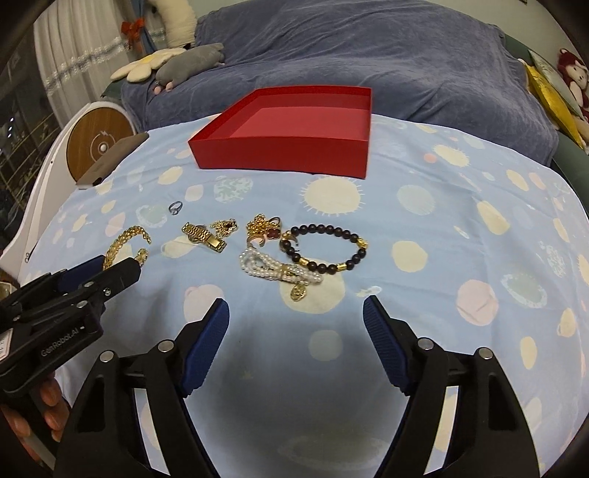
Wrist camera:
Relative to the camera, the surface at <470, 261> sits at a depth of 167mm.
From the viewpoint of this photo, the surface at <377, 255> is 187mm away.
The surface at <250, 418> and the surface at <377, 255> sit about 164mm from each other.
The picture puts the surface at <176, 299> at a depth of 180mm.
The distance from the camera to the surface at <161, 220> is 248mm.
The distance from the camera to the surface at <250, 418> is 116mm.
